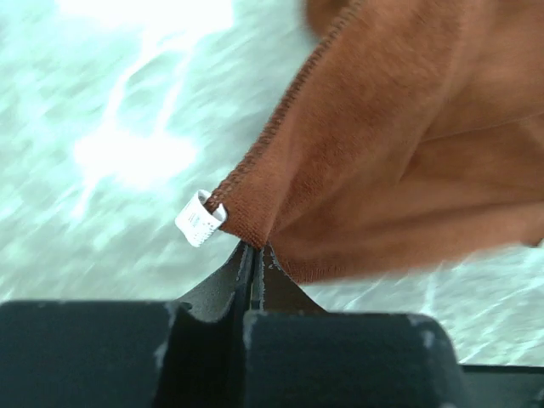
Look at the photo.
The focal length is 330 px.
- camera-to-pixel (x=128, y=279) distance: 251 mm
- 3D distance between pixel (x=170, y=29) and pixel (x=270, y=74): 63 mm
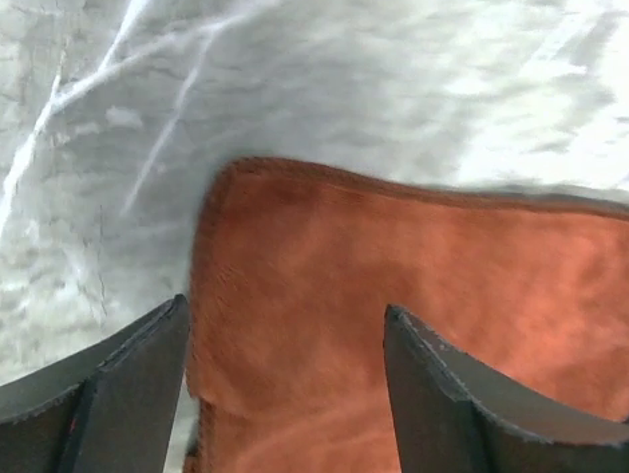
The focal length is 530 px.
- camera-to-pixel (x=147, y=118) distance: 140 mm
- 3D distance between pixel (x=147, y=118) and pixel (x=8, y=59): 34 mm
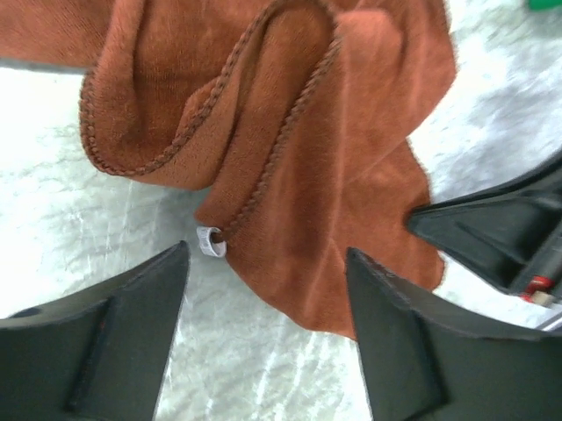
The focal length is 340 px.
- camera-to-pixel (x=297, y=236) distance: 198 mm
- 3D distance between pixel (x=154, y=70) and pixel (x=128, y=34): 19 mm
